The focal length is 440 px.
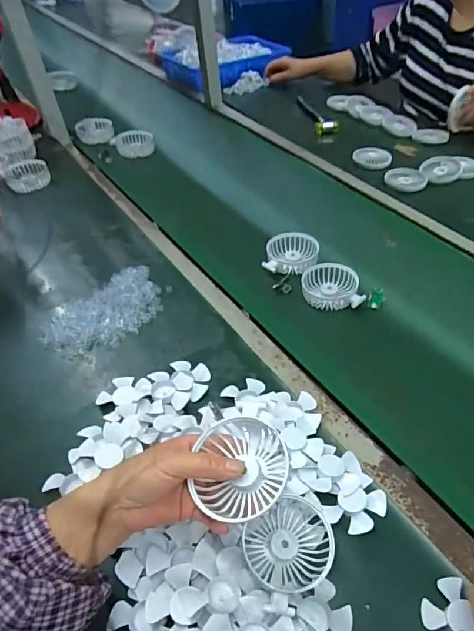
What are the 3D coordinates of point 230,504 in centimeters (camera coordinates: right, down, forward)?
(-0.6, 16.7, 36.0)

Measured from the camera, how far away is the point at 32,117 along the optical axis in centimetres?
136.6

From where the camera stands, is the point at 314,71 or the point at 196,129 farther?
the point at 314,71

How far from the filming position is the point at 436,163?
1.048 m

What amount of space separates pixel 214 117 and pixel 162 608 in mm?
1327

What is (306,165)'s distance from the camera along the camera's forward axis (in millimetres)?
1164

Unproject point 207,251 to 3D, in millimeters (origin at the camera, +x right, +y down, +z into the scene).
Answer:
(-68, -149, 1165)

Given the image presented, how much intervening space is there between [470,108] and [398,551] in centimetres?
109.1

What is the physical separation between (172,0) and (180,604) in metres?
2.553

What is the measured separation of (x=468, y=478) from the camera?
0.460 m

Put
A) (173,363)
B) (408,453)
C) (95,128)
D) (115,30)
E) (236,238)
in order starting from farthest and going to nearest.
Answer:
1. (115,30)
2. (95,128)
3. (236,238)
4. (173,363)
5. (408,453)

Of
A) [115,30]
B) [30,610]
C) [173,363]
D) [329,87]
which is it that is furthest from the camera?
[115,30]

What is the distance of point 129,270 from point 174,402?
31.1 centimetres

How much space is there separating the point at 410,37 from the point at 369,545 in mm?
1534

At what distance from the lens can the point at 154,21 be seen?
230.9cm

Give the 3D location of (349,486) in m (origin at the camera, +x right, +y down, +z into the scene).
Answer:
(0.122, 0.189, 0.442)

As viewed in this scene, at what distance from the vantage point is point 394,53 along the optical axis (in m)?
1.506

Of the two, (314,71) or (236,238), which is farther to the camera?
(314,71)

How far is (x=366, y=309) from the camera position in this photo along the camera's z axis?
26.74 inches

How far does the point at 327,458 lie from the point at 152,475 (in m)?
0.220

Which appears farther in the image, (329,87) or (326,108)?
(329,87)

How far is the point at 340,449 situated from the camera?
1.594 feet

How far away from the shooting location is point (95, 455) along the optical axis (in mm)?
506
